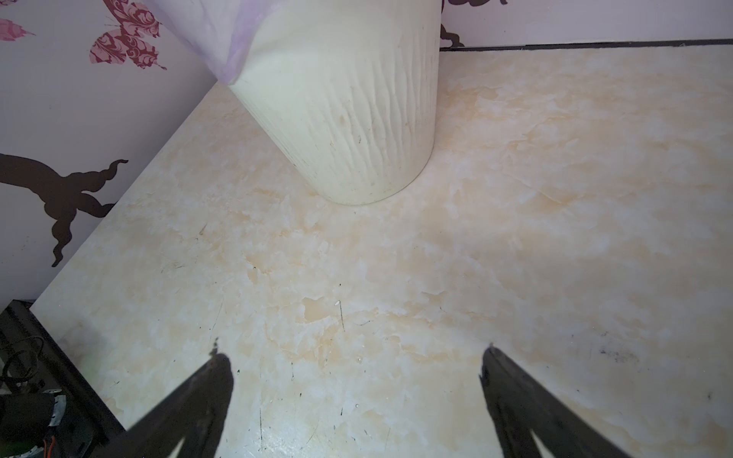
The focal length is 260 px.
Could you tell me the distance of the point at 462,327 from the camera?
26.8cm

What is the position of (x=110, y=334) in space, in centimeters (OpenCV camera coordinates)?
(-37.9, 17.1, 39.8)

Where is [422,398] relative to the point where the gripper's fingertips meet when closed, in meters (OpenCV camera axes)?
(0.066, 0.115, 0.156)

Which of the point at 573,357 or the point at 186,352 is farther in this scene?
the point at 186,352

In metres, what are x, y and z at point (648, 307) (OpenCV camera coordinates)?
(0.266, 0.077, 0.234)

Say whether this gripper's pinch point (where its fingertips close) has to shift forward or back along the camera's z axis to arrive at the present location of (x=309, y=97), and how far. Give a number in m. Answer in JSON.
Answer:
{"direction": "forward", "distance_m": 0.123}

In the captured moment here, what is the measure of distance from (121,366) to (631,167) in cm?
69.9

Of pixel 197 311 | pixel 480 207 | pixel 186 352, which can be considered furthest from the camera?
pixel 197 311

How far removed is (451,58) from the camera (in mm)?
468

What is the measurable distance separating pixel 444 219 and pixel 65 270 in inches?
27.96

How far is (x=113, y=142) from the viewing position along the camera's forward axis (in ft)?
1.931

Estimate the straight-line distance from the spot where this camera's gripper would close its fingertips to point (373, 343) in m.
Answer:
0.209

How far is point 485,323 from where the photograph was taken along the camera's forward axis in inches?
10.40

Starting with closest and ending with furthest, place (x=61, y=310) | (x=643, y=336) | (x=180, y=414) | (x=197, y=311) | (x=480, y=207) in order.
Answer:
(x=180, y=414) < (x=643, y=336) < (x=480, y=207) < (x=197, y=311) < (x=61, y=310)

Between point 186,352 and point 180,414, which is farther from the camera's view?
point 186,352

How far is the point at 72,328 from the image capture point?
427 mm

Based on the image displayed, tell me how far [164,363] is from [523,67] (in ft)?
2.195

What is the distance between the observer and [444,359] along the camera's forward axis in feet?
0.851

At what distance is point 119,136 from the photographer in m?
0.596

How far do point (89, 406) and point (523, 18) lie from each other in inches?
33.35

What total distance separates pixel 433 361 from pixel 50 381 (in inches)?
20.53

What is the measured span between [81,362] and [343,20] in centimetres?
56.8

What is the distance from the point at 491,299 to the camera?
0.272 metres

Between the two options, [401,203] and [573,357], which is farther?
[401,203]

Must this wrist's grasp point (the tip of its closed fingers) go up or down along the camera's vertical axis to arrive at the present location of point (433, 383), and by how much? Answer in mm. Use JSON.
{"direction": "down", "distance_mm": 103}

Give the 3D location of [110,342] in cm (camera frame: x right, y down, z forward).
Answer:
(-37.1, 17.9, 39.0)

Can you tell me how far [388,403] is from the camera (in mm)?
256
